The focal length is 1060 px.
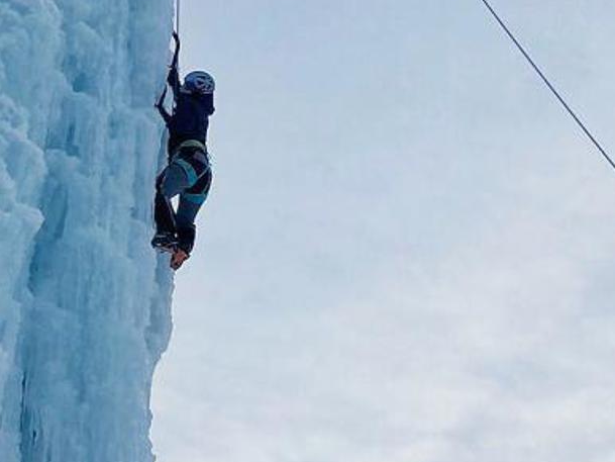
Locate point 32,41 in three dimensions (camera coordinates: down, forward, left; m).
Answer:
(-1.52, 8.70, 2.22)

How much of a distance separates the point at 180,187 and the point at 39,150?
2057 millimetres

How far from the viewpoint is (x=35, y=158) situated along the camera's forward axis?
8086mm

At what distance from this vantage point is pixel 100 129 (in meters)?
9.19

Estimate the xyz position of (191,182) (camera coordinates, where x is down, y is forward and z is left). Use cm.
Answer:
(-46, 1007, 110)

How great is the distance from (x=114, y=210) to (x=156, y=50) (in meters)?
1.96

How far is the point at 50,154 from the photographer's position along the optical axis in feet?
29.2

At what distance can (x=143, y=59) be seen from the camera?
10.1m

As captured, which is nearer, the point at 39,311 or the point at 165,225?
the point at 39,311

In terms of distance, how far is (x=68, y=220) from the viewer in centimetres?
871

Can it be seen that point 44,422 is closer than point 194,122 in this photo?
Yes

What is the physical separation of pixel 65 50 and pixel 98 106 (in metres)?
0.56

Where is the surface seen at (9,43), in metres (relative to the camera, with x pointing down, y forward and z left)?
(-1.48, 8.56, 2.37)

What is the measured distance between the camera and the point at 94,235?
8655 mm

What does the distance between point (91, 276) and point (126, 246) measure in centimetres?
68

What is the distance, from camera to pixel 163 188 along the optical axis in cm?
1005

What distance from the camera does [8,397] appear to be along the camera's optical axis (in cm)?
782

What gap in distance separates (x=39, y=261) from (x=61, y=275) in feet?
0.77

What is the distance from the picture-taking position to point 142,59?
33.2 ft

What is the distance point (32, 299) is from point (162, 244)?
1669 mm

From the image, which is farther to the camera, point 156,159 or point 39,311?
point 156,159
